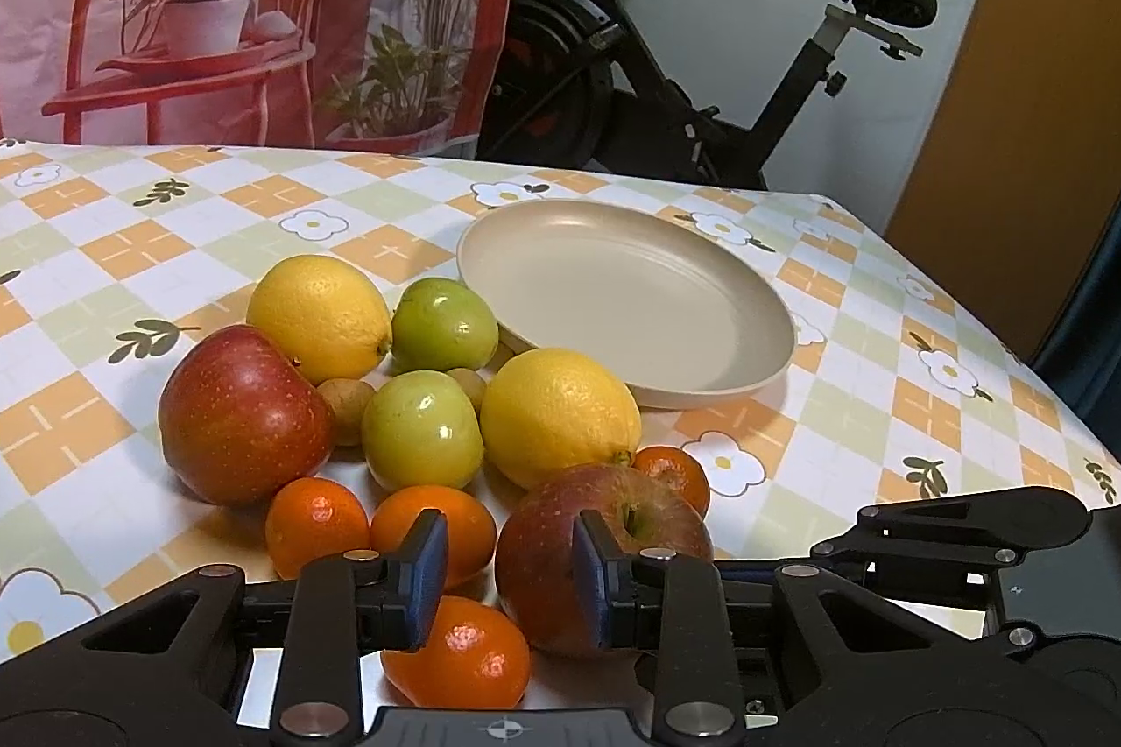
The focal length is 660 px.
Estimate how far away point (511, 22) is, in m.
1.343
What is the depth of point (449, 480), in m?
0.225
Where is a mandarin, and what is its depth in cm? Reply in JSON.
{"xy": [461, 656], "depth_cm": 16.7}
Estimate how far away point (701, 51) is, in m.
1.404
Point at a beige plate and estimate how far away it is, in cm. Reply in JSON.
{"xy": [659, 398], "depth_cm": 29.1}
